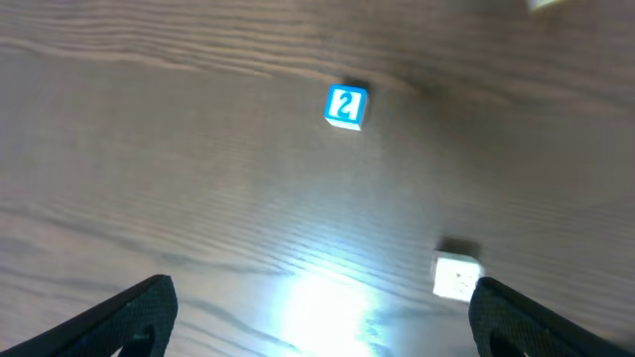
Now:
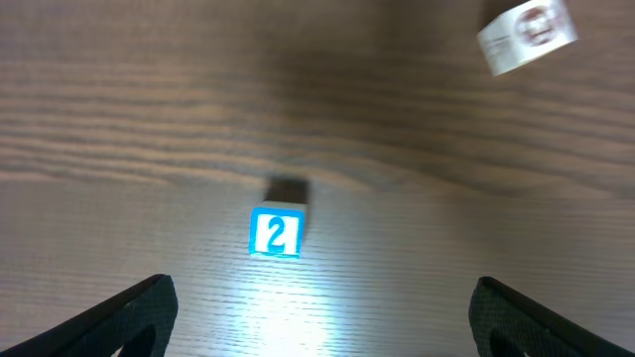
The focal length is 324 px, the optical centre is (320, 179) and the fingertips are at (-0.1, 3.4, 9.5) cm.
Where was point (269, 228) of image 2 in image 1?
[340, 99]
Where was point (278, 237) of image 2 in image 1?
[345, 106]
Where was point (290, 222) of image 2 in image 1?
[355, 96]
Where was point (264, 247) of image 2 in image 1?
[335, 112]
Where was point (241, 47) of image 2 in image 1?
out of view
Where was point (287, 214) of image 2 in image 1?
[354, 91]
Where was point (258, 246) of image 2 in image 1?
[331, 111]
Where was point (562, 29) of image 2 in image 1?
out of view
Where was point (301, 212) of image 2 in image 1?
[364, 91]
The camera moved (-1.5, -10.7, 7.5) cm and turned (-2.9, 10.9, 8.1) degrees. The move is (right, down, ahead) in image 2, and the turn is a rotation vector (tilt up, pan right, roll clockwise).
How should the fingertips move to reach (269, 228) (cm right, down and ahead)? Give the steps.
Match in image 1: (340, 99)
Lens distortion: small
With the camera's turn undone = (340, 99) rotated by (2.9, -10.9, -8.1) degrees = (265, 83)
Disparity in y = 83 − 228 = -145 px
Pixels from centre = 83 − 179 = -96 px
Depth = (focal length × move down − pixels from centre × move ahead) ÷ disparity = (324 × (-10.7) − (-96) × 7.5) ÷ (-145) = (-3466.8 − (-720)) ÷ (-145) = -2746.8 ÷ (-145) = 18.9 cm
Right of the camera = (x − centre x) × depth ÷ focal length = (269 − 320) × 18.9 ÷ 324 = -3.0 cm
Down from the camera = (y − centre y) × depth ÷ focal length = (228 − 179) × 18.9 ÷ 324 = 2.9 cm
Offset = (right, down, depth) − fingertips = (-3.0, 2.9, 18.9) − (-0.1, 3.4, 9.5) = (-2.9, -0.5, 9.4) cm
Between the fingers? no
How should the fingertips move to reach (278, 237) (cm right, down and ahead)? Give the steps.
Match in image 1: (345, 106)
Lens distortion: small
With the camera's turn undone = (345, 106) rotated by (2.9, -10.9, -8.1) degrees = (271, 90)
Disparity in y = 90 − 237 = -147 px
Pixels from centre = 90 − 179 = -89 px
Depth = (focal length × move down − pixels from centre × move ahead) ÷ disparity = (324 × (-10.7) − (-89) × 7.5) ÷ (-147) = (-3466.8 − (-667.5)) ÷ (-147) = -2799.3 ÷ (-147) = 19.0 cm
Right of the camera = (x − centre x) × depth ÷ focal length = (278 − 320) × 19.0 ÷ 324 = -2.5 cm
Down from the camera = (y − centre y) × depth ÷ focal length = (237 − 179) × 19.0 ÷ 324 = 3.4 cm
Offset = (right, down, depth) − fingertips = (-2.5, 3.4, 19.0) − (-0.1, 3.4, 9.5) = (-2.4, 0.0, 9.5) cm
Between the fingers? no
